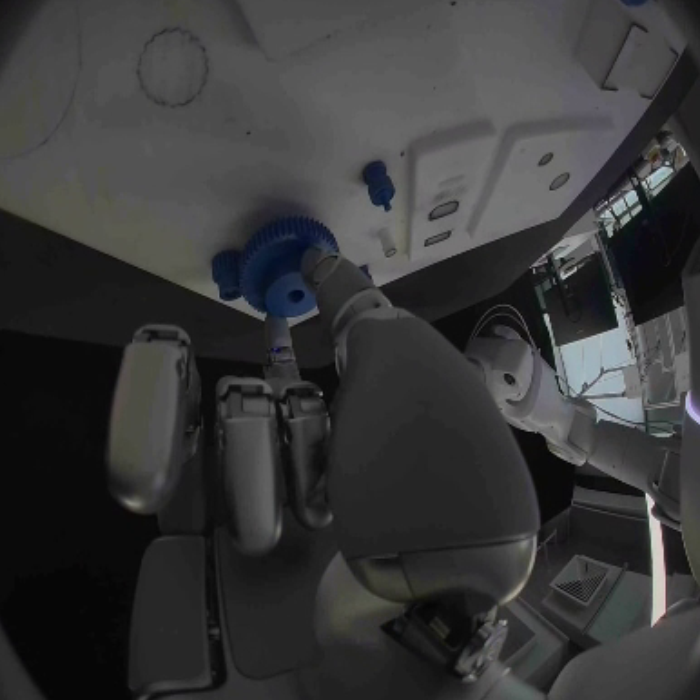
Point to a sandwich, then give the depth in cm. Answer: I'd need a view that shows the sandwich, and this one doesn't.
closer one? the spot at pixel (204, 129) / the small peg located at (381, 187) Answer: Should be the spot at pixel (204, 129).
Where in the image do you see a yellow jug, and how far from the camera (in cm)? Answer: This image doesn't seem to have a yellow jug in it.
